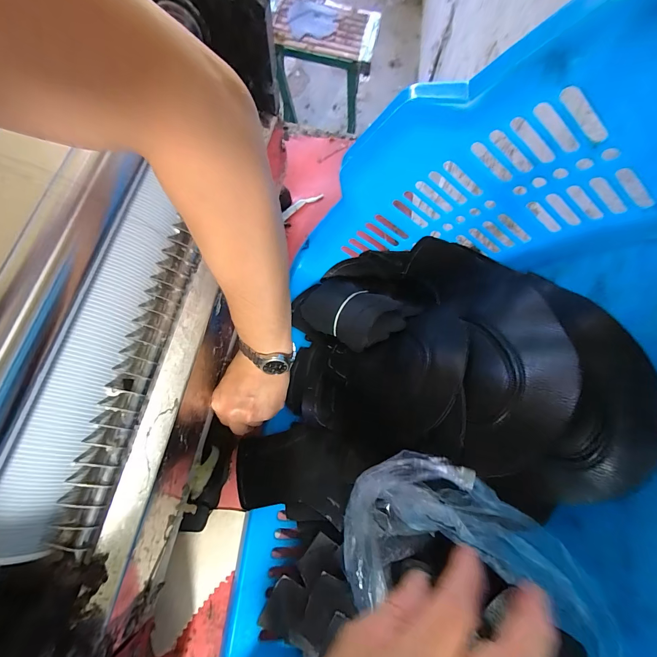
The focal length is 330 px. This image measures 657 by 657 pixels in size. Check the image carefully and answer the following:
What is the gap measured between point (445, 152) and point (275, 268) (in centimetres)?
16.9

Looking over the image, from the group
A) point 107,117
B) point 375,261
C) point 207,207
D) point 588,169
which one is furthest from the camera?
point 375,261

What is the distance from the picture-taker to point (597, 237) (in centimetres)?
29.1

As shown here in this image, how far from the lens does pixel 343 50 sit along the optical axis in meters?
0.986

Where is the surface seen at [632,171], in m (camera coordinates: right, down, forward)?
(0.214, -0.111, 0.232)

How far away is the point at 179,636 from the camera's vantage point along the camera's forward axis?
0.325 metres

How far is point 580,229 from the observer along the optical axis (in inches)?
11.72

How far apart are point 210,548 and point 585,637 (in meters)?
0.330

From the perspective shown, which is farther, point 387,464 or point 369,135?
point 369,135

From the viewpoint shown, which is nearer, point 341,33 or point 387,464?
point 387,464

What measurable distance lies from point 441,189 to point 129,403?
1.059ft

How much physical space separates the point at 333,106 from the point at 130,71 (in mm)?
1715

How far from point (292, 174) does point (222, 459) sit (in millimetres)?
432

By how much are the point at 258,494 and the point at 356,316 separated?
21.3 centimetres

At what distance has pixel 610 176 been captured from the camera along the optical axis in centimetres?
24.2

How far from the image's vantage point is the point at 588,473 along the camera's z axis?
0.222 m

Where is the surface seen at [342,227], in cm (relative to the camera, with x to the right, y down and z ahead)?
(1.6, -11.6, 38.1)

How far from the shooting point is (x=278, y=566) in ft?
1.124

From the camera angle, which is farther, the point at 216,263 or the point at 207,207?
the point at 216,263

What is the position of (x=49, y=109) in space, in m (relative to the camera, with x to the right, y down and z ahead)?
(-0.117, -0.092, 0.138)

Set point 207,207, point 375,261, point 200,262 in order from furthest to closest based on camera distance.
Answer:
point 375,261 > point 200,262 > point 207,207

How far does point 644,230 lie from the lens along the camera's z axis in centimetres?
26.2

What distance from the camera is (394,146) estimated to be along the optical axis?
28.1 centimetres
